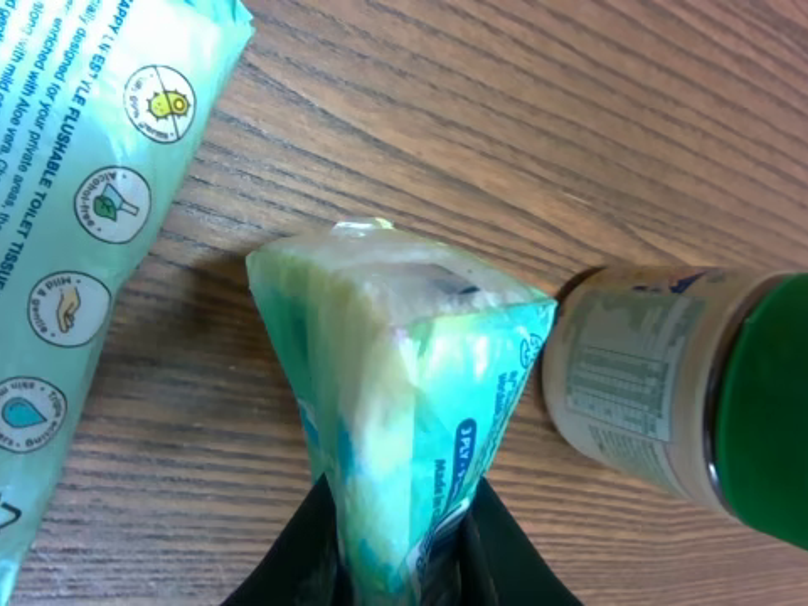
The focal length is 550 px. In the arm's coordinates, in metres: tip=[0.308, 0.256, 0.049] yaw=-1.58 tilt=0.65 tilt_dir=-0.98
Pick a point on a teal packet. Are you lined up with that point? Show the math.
Teal packet: at (53, 91)
Where the gripper would land if it went straight down: (310, 421)
Gap right in the image ≈ -0.052 m
Gap up in the image ≈ 0.069 m
Image right, in the arm's axes = (cos(yaw), sin(yaw)) = (cos(-1.58), sin(-1.58)) = (-0.009, -1.000)
Image up, in the arm's axes = (-sin(yaw), cos(yaw)) = (1.000, -0.009)
Move = gap right * image right + gap up * image up = -0.052 * (-0.009, -1.000) + 0.069 * (1.000, -0.009) = (0.069, 0.051) m
Target = tip + move = (0.308, 0.256) + (0.069, 0.051) = (0.377, 0.307) m
Distance to move = sqrt(0.069^2 + 0.051^2) = 0.086 m
Lined up (within 0.02 m)? 0.086 >= 0.02, so no
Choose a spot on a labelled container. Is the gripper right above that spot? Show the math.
Labelled container: at (749, 386)
Where the gripper would land if it went straight down: (310, 421)
Gap right in the image ≈ 0.075 m
Gap up in the image ≈ 0.015 m
Image right, in the arm's axes = (cos(yaw), sin(yaw)) = (cos(-1.58), sin(-1.58)) = (-0.009, -1.000)
Image up, in the arm's axes = (-sin(yaw), cos(yaw)) = (1.000, -0.009)
Move = gap right * image right + gap up * image up = 0.075 * (-0.009, -1.000) + 0.015 * (1.000, -0.009) = (0.014, -0.075) m
Target = tip + move = (0.308, 0.256) + (0.014, -0.075) = (0.322, 0.181) m
Distance to move = sqrt(0.014^2 + (-0.075)^2) = 0.076 m
Lined up (within 0.02 m)? 0.076 >= 0.02, so no
